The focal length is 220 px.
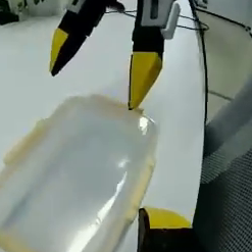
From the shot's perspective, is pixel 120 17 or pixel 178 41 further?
pixel 120 17

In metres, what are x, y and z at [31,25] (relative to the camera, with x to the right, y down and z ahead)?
(-0.288, -0.323, 0.589)

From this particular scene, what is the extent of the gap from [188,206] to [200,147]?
4.03 inches

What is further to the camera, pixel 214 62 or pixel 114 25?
pixel 214 62

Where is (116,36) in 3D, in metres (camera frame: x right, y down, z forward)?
(-0.016, -0.252, 0.579)

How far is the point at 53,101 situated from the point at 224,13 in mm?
5393

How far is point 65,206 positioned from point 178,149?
6.75 inches

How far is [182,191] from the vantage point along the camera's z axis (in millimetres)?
255

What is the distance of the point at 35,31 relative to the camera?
0.554 meters

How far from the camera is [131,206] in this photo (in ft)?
0.498

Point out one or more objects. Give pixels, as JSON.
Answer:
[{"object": "clear container", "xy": [70, 184]}]

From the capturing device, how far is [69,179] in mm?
238

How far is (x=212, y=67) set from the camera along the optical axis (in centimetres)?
243.2

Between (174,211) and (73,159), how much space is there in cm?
13.9

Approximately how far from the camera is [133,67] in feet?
0.557

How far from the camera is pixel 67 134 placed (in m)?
0.286

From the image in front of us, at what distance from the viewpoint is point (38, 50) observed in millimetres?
457

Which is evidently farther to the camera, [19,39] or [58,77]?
[19,39]
